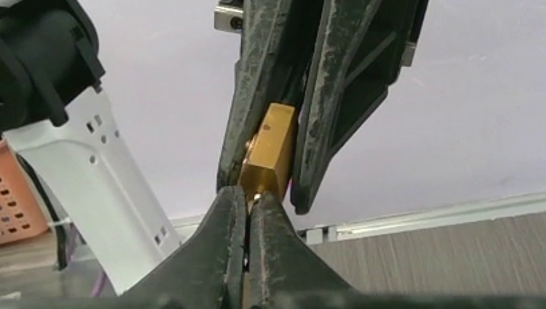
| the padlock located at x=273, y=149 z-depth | 5.9 inches |
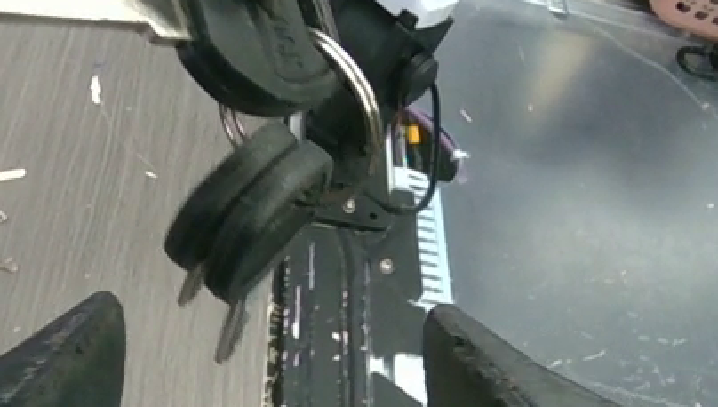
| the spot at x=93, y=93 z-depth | 22.9 inches |
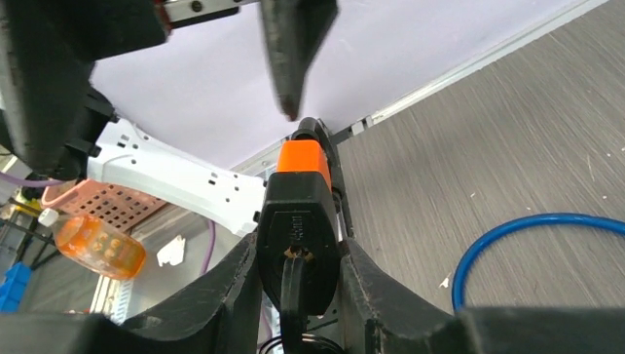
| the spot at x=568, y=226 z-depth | 17.6 inches |
